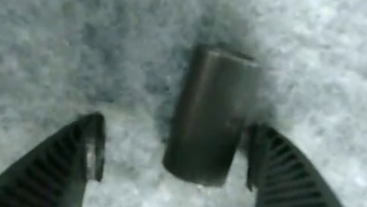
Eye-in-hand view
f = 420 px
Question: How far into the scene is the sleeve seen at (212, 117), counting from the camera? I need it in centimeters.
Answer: 10.1 centimeters

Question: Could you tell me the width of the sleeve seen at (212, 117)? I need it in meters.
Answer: 0.017 meters

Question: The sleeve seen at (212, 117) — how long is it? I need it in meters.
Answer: 0.034 meters

